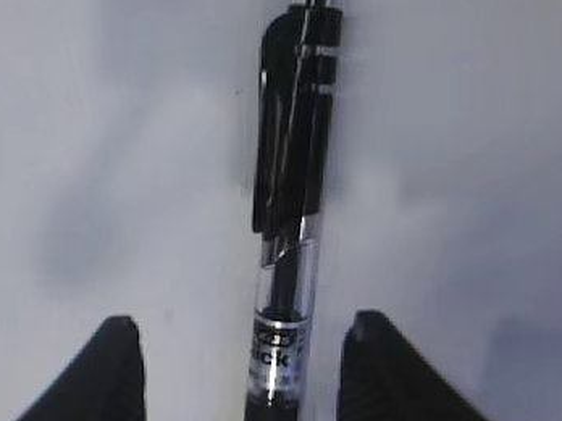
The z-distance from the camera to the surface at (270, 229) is 6.5 inches.
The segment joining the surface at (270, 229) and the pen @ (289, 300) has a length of 0.6 inches.
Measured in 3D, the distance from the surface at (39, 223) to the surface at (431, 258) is 3.5 inches.
